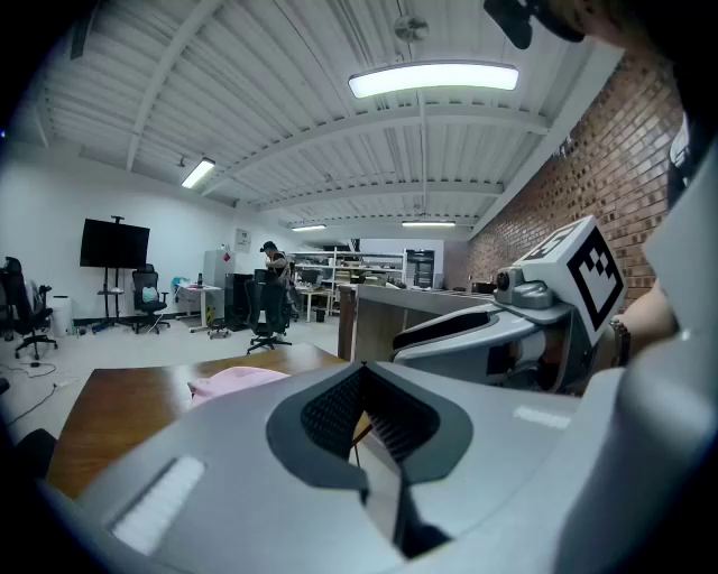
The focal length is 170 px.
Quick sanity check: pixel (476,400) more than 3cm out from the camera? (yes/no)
yes
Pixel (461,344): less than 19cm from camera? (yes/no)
yes
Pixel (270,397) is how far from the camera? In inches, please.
approximately 2.4in
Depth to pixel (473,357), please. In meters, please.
approximately 0.084m
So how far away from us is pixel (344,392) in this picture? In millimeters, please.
approximately 80mm
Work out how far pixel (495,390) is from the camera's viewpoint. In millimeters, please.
approximately 57mm
